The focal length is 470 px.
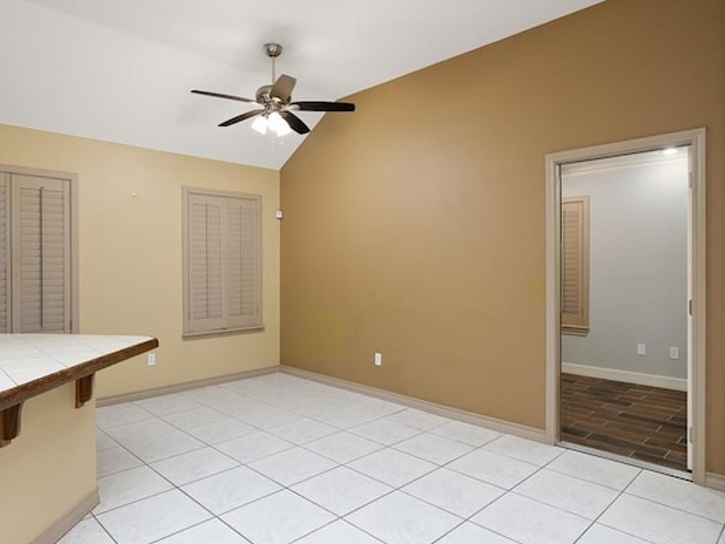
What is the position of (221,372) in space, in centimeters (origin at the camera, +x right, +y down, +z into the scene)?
(-168, 120, 545)

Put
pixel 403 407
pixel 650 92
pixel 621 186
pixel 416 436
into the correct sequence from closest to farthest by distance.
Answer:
pixel 650 92
pixel 416 436
pixel 403 407
pixel 621 186

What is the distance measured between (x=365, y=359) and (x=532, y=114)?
282cm

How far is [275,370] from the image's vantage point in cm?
598

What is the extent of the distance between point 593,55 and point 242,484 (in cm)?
379

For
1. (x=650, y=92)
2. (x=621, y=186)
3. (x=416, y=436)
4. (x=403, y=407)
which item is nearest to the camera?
(x=650, y=92)

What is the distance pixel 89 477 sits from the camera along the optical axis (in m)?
2.56

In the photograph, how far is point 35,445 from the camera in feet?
7.01

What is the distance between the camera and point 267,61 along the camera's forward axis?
4131 millimetres

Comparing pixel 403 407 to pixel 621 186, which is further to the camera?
pixel 621 186

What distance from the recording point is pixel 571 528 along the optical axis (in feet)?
8.15

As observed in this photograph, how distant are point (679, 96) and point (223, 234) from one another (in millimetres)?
4397

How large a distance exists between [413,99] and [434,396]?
2.82 m

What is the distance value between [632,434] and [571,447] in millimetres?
676

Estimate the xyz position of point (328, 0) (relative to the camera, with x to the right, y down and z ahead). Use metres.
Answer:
(-0.24, -1.88, 3.24)

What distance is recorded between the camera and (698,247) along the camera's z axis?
302 cm

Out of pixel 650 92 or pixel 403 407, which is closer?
pixel 650 92

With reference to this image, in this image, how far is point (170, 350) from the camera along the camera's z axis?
500cm

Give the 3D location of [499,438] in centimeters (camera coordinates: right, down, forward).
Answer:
(109, 133, 377)

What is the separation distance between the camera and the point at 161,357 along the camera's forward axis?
4.93 metres

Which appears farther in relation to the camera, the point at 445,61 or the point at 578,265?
the point at 578,265

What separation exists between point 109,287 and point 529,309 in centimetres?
393

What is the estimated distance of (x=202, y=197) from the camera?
5.23 metres
